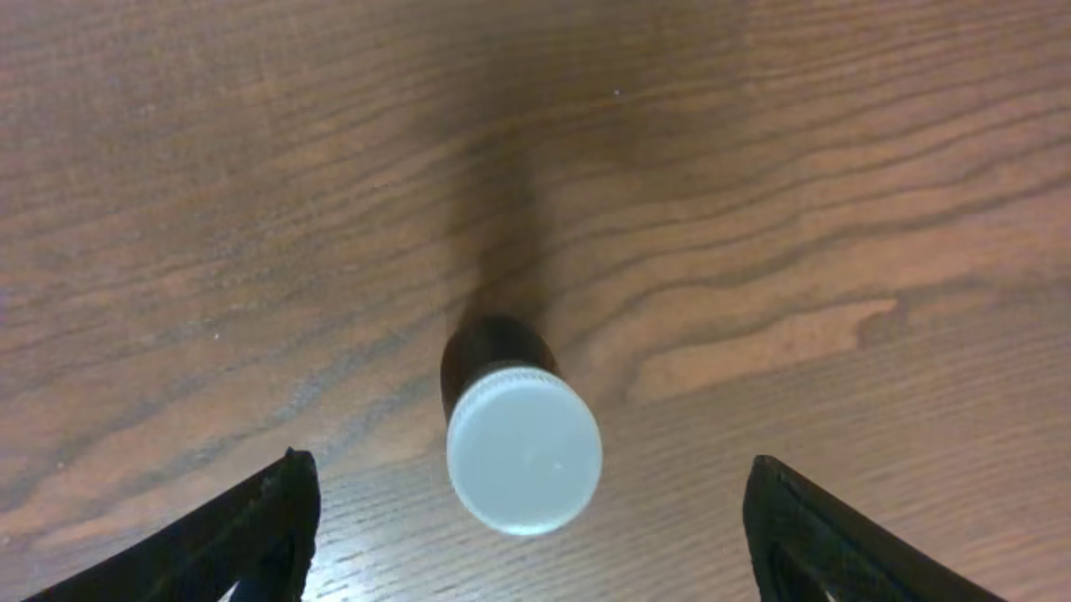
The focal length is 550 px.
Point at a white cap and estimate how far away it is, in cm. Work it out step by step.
Position in the image: (522, 433)
Edges: (524, 368), (524, 534)
Apparent size = 534 - 368 = 166 px
True size ~ 3.2 cm
Distance from the camera = focal length * true size / apparent size = 550 * 3.2 / 166 = 10.6 cm
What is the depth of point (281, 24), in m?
0.205
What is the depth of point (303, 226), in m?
0.205
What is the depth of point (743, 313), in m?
0.224
